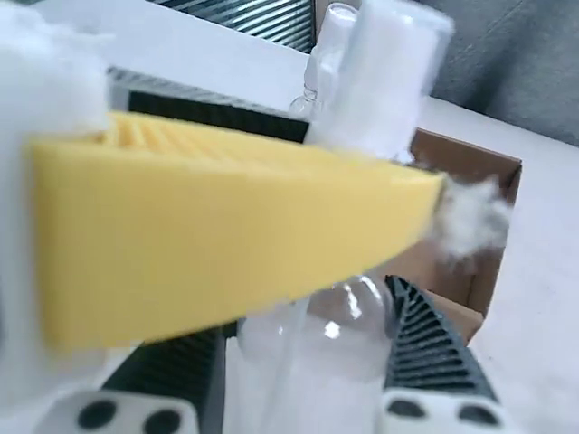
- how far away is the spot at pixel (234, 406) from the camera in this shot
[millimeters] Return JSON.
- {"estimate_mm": 223}
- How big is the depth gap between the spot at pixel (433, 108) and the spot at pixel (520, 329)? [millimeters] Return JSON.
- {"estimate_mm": 213}
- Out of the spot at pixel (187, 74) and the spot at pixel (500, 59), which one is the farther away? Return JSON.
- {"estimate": "spot at pixel (187, 74)"}
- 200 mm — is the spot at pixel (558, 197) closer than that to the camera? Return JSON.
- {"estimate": false}
